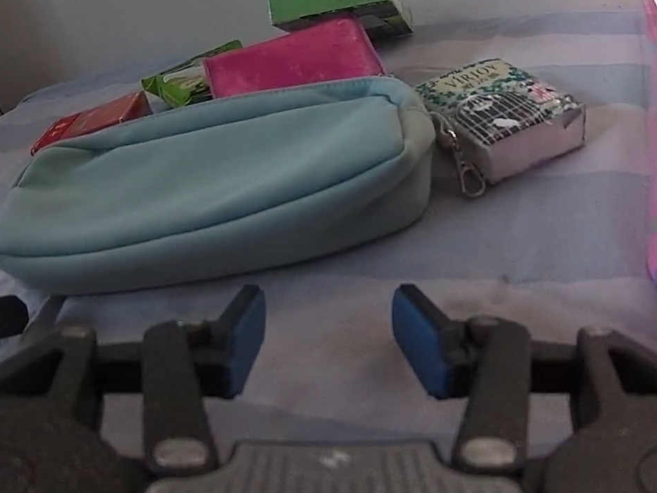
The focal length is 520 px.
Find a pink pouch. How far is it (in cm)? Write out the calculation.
Location: (330, 50)
Opposite edges: (204, 67), (371, 44)
Size in pixels = √((371 − 204)² + (67 − 44)²) = 169 px
Actual size ≈ 9.8 cm
Depth = focal length × actual size ÷ size in pixels = 520 × 9.8 ÷ 169 = 30.2 cm
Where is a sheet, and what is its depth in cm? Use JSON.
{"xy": [549, 252], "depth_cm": 17.4}
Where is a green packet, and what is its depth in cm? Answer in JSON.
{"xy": [179, 85], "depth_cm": 33.8}
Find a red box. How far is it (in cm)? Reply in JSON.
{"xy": [121, 104], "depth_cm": 36.2}
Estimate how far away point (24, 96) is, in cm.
62.4
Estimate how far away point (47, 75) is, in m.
0.590
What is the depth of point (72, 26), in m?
0.536
